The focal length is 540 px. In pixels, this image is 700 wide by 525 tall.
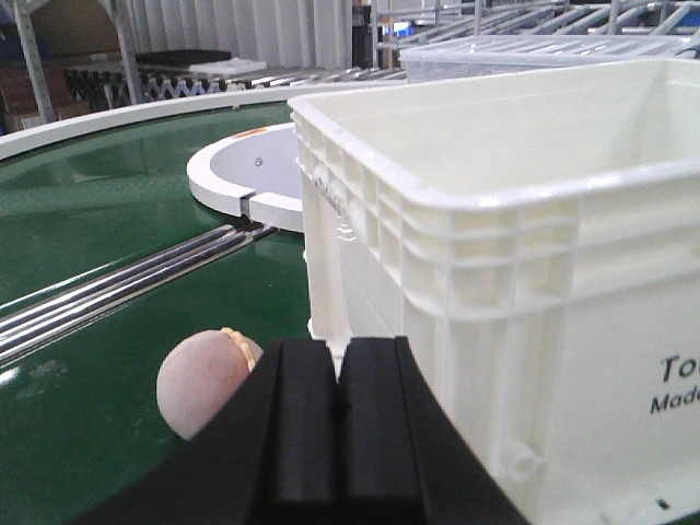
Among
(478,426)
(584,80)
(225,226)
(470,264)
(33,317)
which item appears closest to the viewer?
(470,264)

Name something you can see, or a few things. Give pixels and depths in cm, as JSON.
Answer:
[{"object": "white hub disc", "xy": [246, 175], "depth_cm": 113.9}]

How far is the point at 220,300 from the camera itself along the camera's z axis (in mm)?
591

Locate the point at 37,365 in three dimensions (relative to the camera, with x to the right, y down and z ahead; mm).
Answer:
(-272, 115, 499)

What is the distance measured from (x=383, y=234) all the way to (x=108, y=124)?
1.404 meters

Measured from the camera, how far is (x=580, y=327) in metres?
0.246

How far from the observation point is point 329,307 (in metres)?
0.481

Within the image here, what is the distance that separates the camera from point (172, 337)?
0.528 metres

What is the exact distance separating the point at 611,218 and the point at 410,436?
0.578ft

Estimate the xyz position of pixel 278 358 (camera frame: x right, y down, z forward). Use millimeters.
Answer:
(-11, 23, 107)

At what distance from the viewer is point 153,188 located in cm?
97.2

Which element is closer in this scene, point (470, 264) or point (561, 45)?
point (470, 264)

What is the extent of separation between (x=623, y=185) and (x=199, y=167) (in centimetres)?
80.9

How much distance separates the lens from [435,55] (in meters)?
1.186

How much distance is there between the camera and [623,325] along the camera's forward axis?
10.05 inches

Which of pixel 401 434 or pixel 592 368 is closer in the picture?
pixel 401 434

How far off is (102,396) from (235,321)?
142 millimetres

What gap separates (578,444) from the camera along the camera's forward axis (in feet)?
0.918
